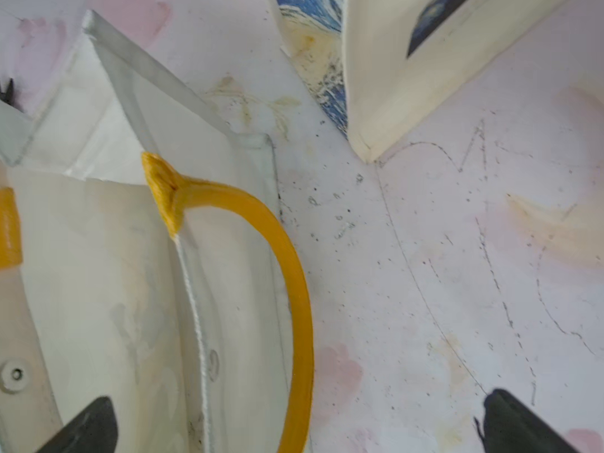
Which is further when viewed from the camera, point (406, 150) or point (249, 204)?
point (406, 150)

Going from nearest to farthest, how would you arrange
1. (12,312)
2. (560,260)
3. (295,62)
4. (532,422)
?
(532,422), (12,312), (560,260), (295,62)

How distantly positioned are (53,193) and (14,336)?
0.253 feet

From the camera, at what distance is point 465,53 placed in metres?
0.347

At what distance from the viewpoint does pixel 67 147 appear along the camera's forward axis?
0.191 meters

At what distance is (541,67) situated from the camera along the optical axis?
337 millimetres

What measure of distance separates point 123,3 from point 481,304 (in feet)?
1.619

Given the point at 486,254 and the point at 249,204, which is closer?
the point at 249,204

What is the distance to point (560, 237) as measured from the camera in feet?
1.083

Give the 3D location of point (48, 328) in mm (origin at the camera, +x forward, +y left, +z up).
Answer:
(206, 139, -51)

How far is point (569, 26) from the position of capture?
0.334 metres

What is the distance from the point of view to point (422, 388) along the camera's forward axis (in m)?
0.347

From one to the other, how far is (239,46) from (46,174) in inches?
9.93

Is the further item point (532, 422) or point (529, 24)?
point (529, 24)

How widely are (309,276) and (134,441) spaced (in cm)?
18.6

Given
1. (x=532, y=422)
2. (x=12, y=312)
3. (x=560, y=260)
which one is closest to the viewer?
(x=532, y=422)

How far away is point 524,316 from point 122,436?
325mm

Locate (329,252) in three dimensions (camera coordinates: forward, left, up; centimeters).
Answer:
(36.8, -2.7, -2.2)

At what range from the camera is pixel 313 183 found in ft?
1.227

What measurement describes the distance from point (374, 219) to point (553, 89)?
193 millimetres

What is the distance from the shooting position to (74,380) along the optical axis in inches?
8.46

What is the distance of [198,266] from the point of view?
16.6cm

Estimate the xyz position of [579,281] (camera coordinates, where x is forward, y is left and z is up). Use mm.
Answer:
(327, -235, -43)
